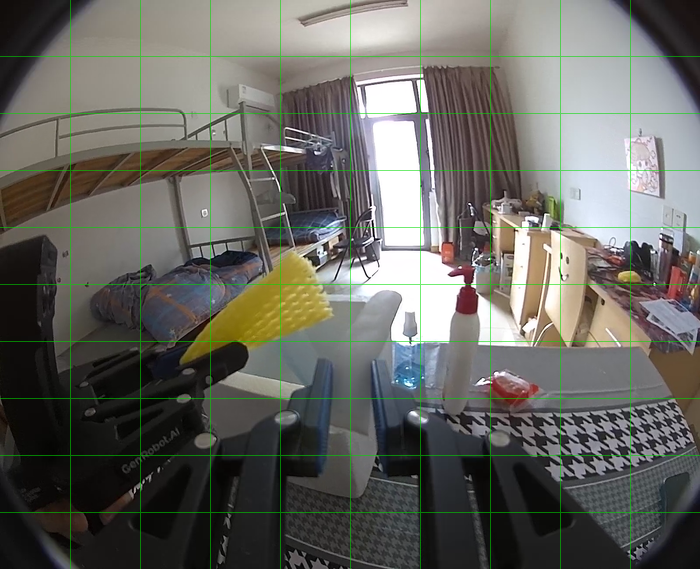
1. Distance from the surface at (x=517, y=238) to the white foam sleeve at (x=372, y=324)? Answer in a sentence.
The real-world distance between the white foam sleeve at (x=372, y=324) and the surface at (x=517, y=238) is approximately 2.00 metres.
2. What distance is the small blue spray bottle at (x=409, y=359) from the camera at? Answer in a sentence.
From where the picture was taken, the small blue spray bottle at (x=409, y=359) is about 0.37 metres away.
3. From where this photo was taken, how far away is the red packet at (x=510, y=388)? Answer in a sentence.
In camera coordinates, the red packet at (x=510, y=388) has a depth of 0.32 metres.
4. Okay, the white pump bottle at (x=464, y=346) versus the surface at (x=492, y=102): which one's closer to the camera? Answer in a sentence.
Comparing how far the white pump bottle at (x=464, y=346) and the surface at (x=492, y=102) are from the camera, the nearer is the white pump bottle at (x=464, y=346).
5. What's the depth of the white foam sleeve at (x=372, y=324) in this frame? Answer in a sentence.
The white foam sleeve at (x=372, y=324) is at a depth of 0.14 metres.
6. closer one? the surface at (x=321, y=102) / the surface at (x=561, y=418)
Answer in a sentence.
Looking at the surface at (x=321, y=102) and the surface at (x=561, y=418), the camera sits closer to the surface at (x=561, y=418).
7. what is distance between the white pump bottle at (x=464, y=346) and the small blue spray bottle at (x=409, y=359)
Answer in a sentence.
Between the white pump bottle at (x=464, y=346) and the small blue spray bottle at (x=409, y=359), the distance is 0.10 metres.
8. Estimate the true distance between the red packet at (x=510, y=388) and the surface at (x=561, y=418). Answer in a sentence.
The distance of the red packet at (x=510, y=388) from the surface at (x=561, y=418) is about 0.10 metres.
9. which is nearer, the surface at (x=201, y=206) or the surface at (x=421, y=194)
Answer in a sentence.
In the depth comparison of the surface at (x=201, y=206) and the surface at (x=421, y=194), the closer one is the surface at (x=201, y=206).
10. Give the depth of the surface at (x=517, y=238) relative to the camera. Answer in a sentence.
Along the camera's viewing axis, the surface at (x=517, y=238) is 1.66 metres out.
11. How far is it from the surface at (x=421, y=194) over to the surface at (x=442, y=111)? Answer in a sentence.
In the real scene, the surface at (x=421, y=194) and the surface at (x=442, y=111) are separated by 1.27 metres, point to point.
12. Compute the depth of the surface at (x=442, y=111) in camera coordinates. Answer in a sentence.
The z-distance from the camera to the surface at (x=442, y=111) is 2.76 metres.
